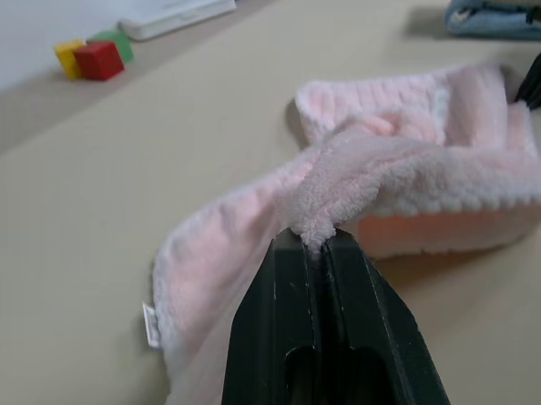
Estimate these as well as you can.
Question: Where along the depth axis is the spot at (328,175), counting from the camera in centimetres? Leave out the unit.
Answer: 8.9

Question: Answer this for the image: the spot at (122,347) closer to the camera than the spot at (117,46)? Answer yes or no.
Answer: yes

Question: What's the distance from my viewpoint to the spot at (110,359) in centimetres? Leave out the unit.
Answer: 17.0

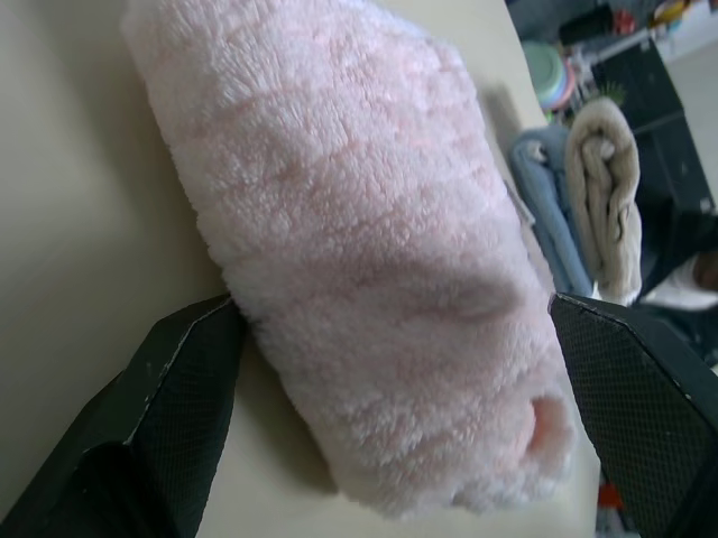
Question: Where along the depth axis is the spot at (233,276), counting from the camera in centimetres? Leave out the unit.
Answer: 8.2

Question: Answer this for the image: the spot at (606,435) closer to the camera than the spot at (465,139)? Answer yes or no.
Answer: yes

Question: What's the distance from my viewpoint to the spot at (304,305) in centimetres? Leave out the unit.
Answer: 8.3

